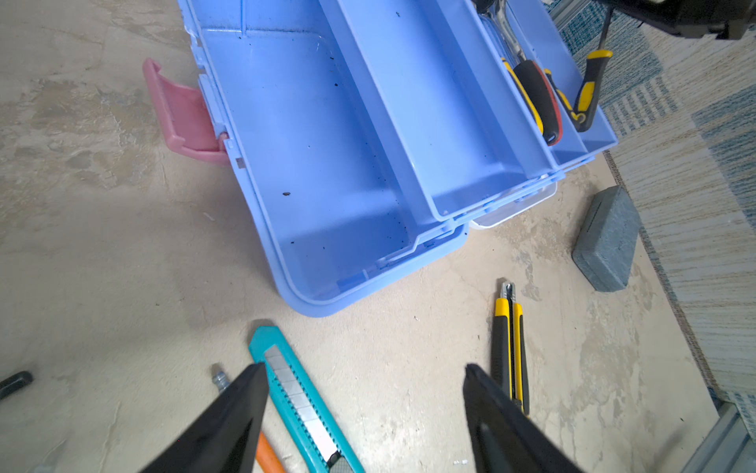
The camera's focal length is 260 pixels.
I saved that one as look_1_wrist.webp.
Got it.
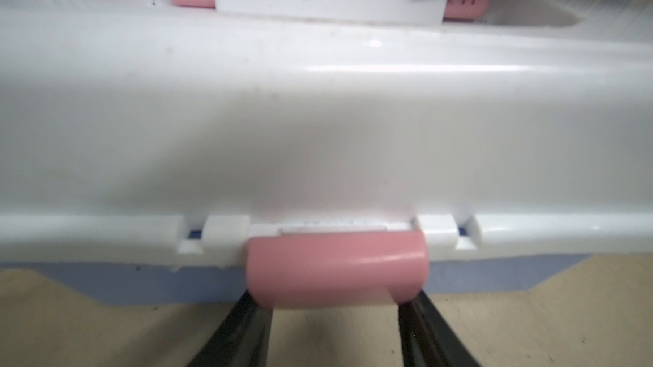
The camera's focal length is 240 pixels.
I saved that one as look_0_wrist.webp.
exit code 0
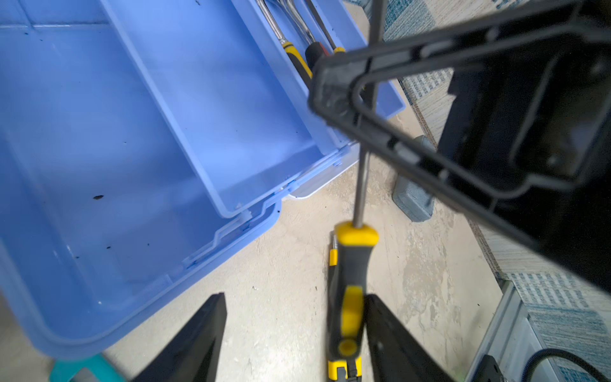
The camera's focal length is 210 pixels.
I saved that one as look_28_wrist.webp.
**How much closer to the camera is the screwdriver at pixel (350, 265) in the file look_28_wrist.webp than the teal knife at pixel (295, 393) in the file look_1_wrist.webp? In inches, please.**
4.1 inches

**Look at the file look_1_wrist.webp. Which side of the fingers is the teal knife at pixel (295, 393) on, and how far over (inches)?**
1.9 inches left

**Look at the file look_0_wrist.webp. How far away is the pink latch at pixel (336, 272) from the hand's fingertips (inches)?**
around 1.5 inches

